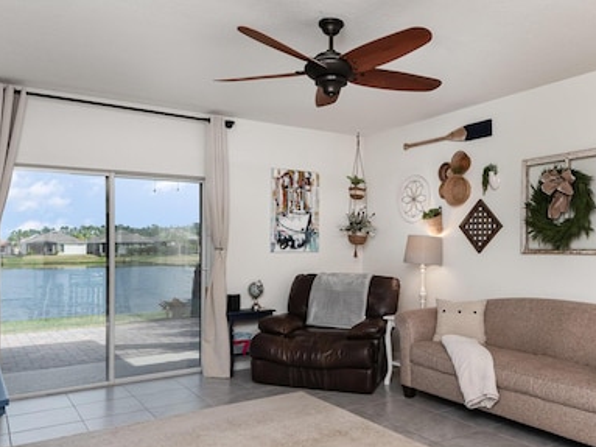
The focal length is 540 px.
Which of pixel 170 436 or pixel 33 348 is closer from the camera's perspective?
pixel 170 436

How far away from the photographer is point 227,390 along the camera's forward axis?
4.90 m

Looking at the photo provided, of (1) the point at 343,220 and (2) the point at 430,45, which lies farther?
(1) the point at 343,220

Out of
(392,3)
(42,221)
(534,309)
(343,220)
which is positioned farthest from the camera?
(343,220)

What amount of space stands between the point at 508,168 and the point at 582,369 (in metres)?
1.86

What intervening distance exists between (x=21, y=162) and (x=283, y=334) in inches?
108

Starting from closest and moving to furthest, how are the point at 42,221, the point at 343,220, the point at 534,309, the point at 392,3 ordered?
the point at 392,3 → the point at 534,309 → the point at 42,221 → the point at 343,220

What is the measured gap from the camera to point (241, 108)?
5.29 meters

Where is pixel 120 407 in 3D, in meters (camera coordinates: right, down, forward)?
(-1.40, 1.46, 4.43)

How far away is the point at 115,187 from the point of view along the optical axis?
17.1 ft

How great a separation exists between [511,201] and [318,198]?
7.63 feet

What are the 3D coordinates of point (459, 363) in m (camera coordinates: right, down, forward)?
(1.20, 1.03, 3.90)

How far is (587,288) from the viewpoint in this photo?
398 cm

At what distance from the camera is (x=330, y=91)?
3050 millimetres

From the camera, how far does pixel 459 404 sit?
168 inches

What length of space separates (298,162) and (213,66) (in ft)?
7.29

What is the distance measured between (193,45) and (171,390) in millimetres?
2985

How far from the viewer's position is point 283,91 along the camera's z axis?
4645 millimetres

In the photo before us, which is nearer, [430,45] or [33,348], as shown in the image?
[430,45]

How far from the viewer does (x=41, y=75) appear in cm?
439

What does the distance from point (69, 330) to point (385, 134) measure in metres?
3.85

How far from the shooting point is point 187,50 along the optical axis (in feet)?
12.3

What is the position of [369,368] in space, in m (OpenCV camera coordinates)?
(0.64, 1.27, 4.70)
